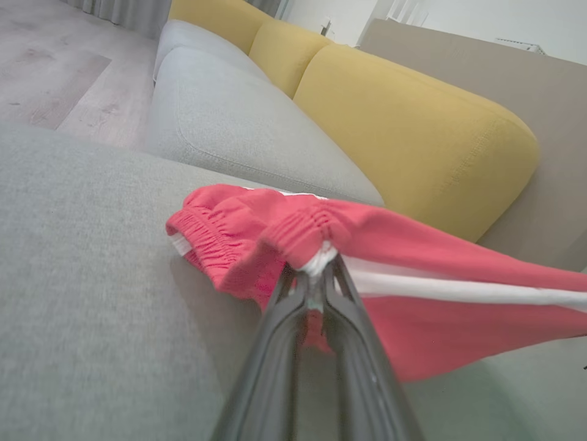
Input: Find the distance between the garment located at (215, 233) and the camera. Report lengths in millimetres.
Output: 170 millimetres
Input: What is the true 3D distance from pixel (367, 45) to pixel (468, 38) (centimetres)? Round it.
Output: 70 centimetres
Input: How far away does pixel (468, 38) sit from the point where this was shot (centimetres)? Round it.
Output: 110 centimetres
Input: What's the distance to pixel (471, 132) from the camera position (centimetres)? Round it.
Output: 69 centimetres
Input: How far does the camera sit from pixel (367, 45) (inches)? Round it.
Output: 66 inches
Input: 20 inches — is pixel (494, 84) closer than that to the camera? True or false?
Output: false
